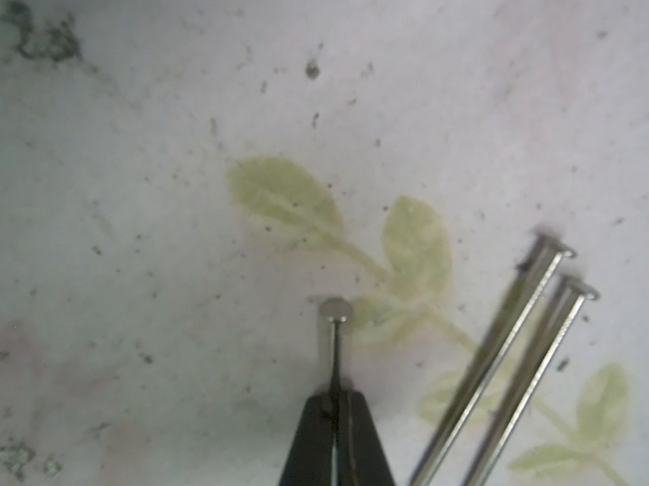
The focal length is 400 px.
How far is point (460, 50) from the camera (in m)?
0.077
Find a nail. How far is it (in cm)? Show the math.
Position in the image: (550, 250)
Edges: (422, 458), (560, 242)
Apparent size = √((560 − 422)² + (458 − 242)²) = 256 px
Real size ≈ 6.2 cm
Distance from the camera = focal length × real size ÷ apparent size = 400 × 6.2 ÷ 256 = 9.7 cm
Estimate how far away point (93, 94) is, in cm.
7.4
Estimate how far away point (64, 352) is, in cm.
8.7
